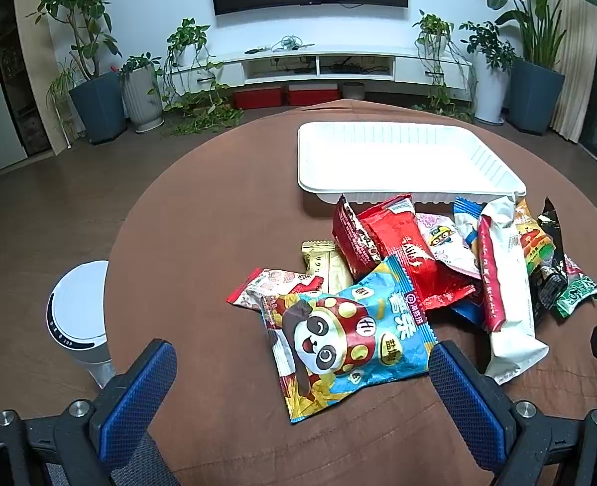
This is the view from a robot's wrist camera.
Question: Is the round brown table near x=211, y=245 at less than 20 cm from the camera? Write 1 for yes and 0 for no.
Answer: 0

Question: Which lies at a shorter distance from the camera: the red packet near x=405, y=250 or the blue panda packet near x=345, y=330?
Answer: blue panda packet

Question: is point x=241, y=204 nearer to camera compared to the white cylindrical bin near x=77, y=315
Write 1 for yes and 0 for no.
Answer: 1

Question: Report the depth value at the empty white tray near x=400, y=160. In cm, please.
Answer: 43.2

